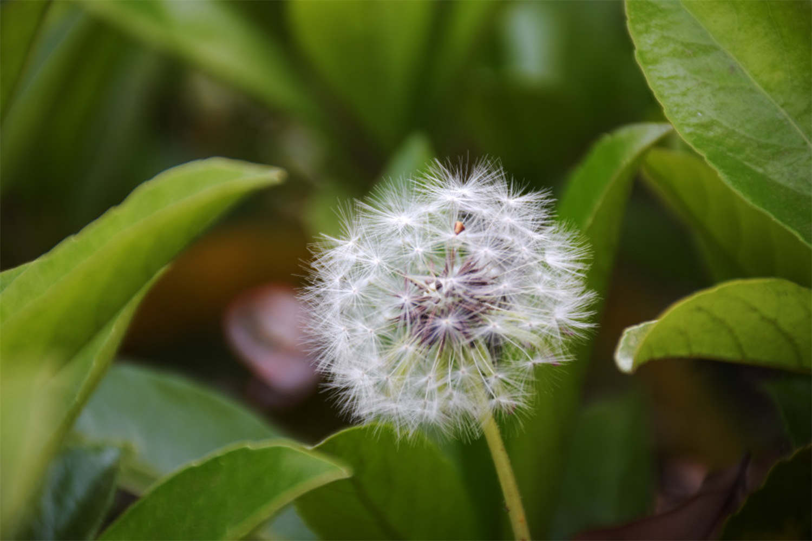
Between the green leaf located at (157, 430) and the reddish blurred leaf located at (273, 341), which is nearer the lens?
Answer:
The green leaf.
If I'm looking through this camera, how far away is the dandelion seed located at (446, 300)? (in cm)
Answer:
16.8 cm.
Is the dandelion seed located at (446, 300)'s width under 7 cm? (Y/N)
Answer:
Y.
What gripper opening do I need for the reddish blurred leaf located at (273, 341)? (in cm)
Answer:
1.7 cm.
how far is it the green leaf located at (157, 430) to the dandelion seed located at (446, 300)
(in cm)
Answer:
8.0 cm.
